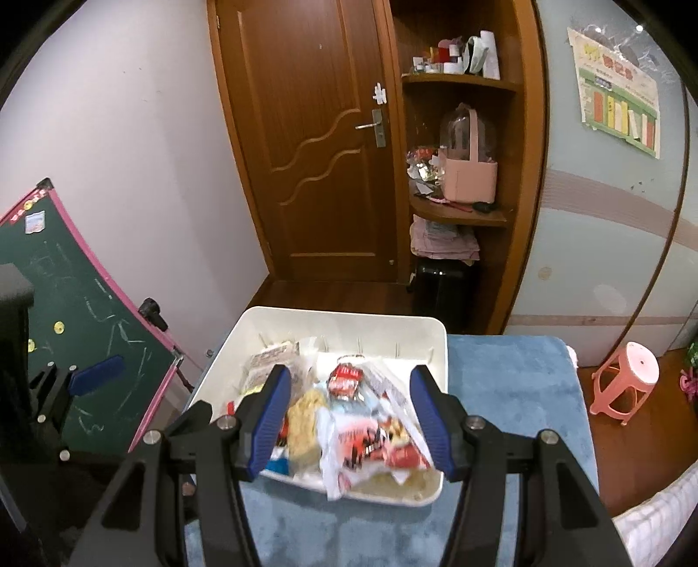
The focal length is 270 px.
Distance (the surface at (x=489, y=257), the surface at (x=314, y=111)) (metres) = 1.02
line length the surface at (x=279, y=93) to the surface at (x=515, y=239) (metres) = 1.22
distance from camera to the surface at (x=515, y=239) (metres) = 0.63
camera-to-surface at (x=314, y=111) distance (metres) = 1.04
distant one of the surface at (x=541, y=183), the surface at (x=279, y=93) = surface at (x=279, y=93)
